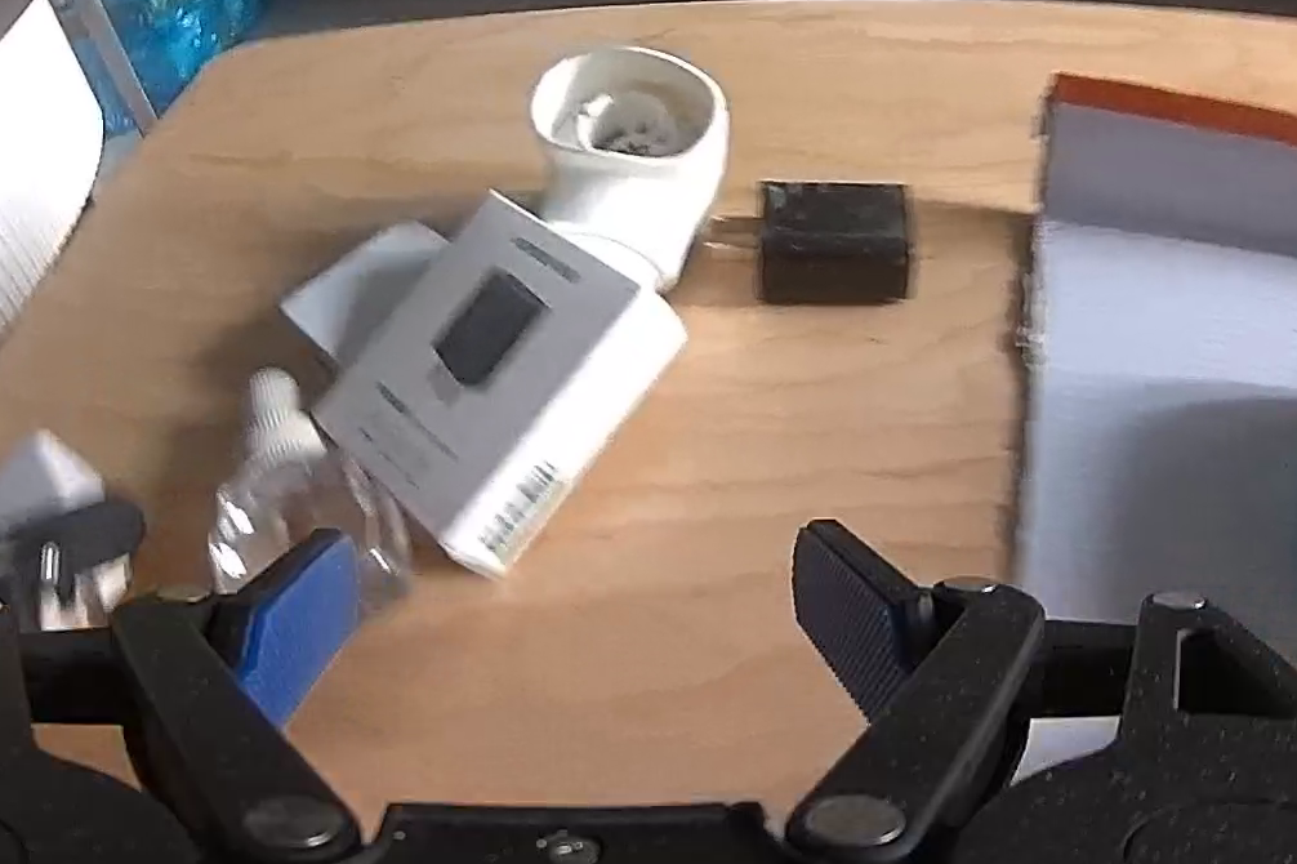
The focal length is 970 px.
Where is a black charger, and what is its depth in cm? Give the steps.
Location: (833, 240)
Edges: (754, 243), (913, 243)
Span in the image = 913 − 754 = 159 px
Actual span ≈ 4.4 cm
Distance = focal length × actual span / span in the image = 970 × 4.4 / 159 = 26.8 cm
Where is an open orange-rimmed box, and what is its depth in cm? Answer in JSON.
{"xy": [1213, 311], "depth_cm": 23.2}
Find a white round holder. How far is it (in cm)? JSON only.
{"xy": [633, 156], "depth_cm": 24.3}
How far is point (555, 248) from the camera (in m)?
0.223
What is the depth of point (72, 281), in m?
0.346
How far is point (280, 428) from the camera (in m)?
0.232
